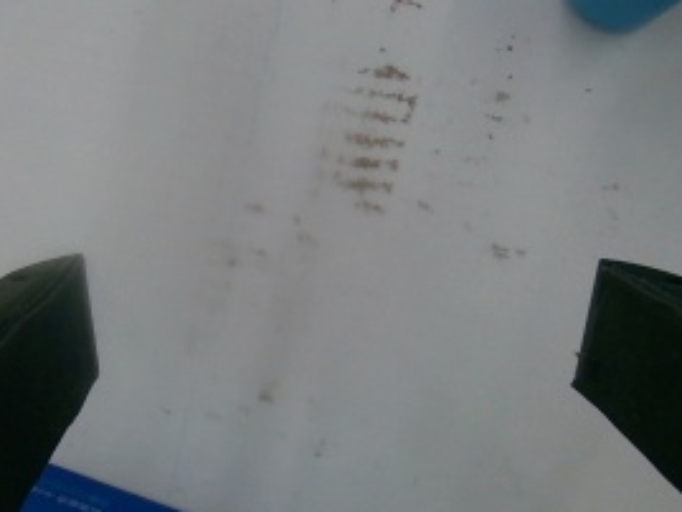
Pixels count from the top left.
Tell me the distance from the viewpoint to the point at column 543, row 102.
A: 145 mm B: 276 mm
B
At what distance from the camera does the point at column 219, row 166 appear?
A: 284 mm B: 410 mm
A
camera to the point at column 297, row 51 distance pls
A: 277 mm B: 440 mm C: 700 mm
A
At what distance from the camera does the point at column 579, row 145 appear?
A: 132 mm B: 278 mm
B
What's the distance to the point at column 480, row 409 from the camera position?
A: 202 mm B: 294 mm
B
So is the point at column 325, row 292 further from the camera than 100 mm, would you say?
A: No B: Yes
B
